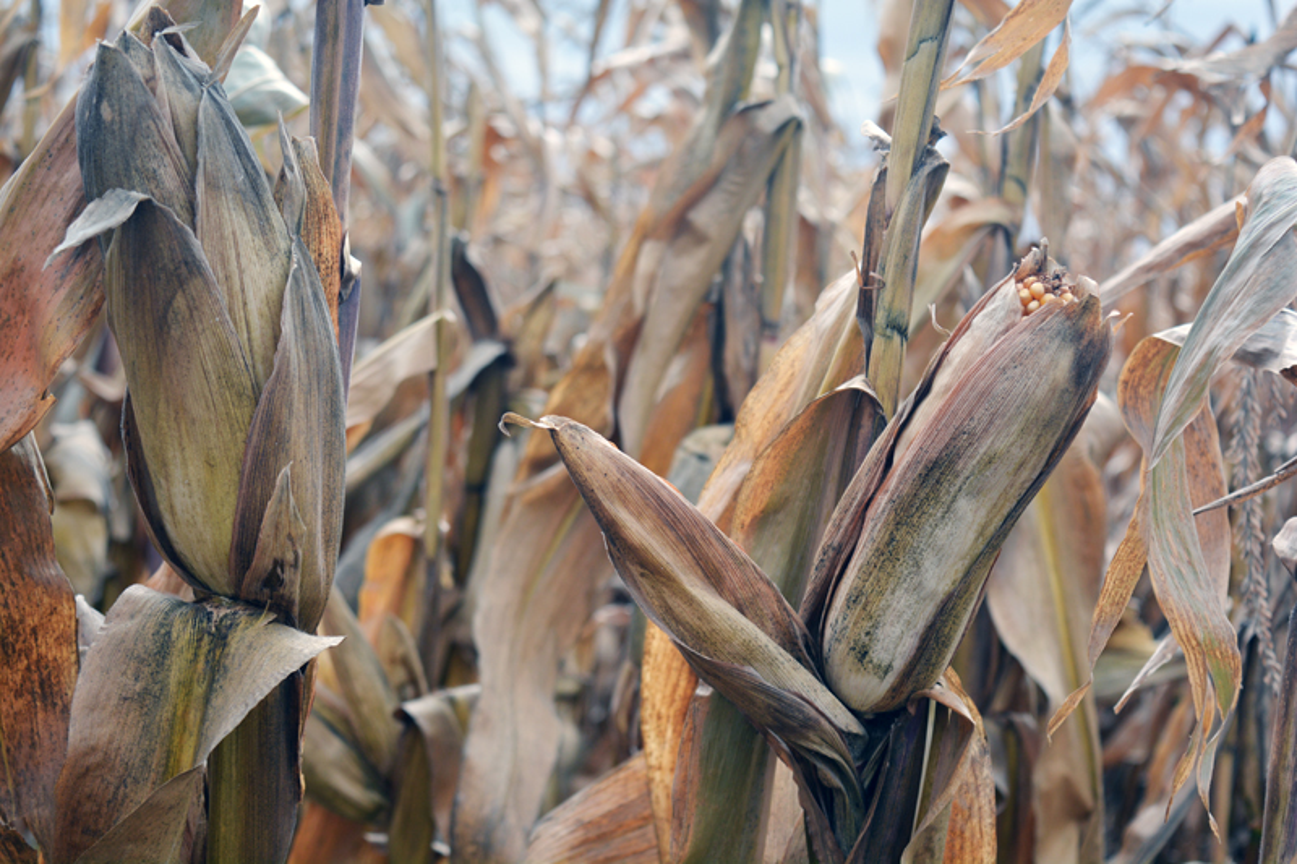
The width across the torn husk at column 952, row 487 works out to 62 mm.
The object referred to as the torn husk at column 952, row 487 is roughly 190 mm long.
